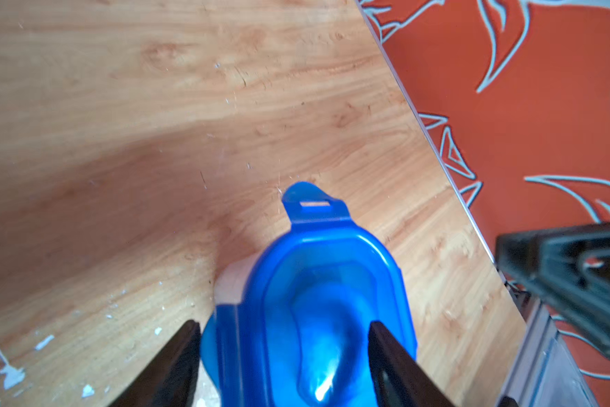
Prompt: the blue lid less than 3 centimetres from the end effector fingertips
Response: yes

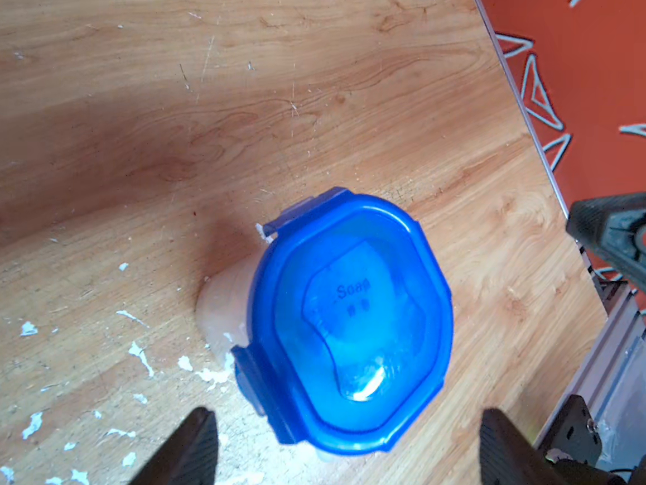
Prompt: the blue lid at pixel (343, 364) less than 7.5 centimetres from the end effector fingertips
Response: yes

